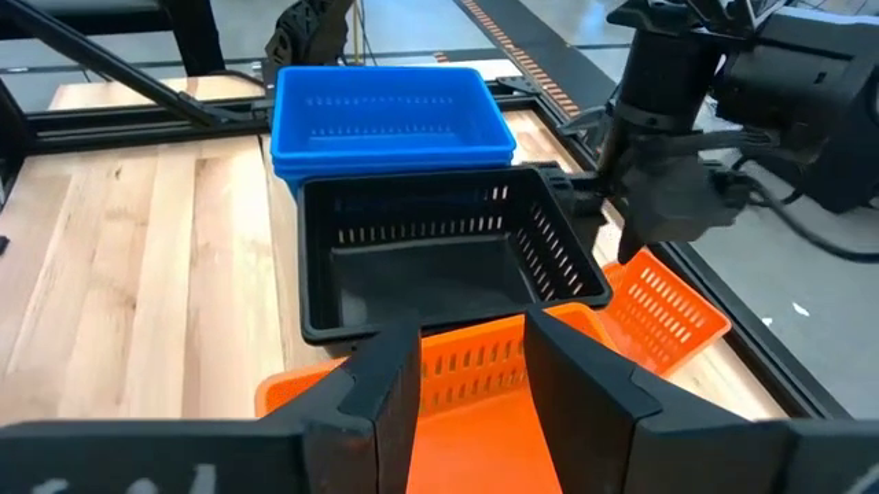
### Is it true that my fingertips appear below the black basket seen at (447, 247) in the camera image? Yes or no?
yes

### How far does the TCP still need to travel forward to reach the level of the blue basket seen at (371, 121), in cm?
29.3 cm

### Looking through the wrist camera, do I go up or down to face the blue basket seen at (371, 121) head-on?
up

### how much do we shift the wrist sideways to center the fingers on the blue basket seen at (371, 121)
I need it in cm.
left by 6.5 cm

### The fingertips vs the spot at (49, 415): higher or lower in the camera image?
higher

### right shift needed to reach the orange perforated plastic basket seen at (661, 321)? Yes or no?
yes

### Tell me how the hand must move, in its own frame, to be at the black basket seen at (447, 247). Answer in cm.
left by 0.3 cm, down by 5.6 cm, forward by 20.7 cm

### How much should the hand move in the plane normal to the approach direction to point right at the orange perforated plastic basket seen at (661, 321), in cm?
right by 20.3 cm, down by 15.6 cm

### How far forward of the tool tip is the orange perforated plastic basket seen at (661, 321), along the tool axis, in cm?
27.4 cm

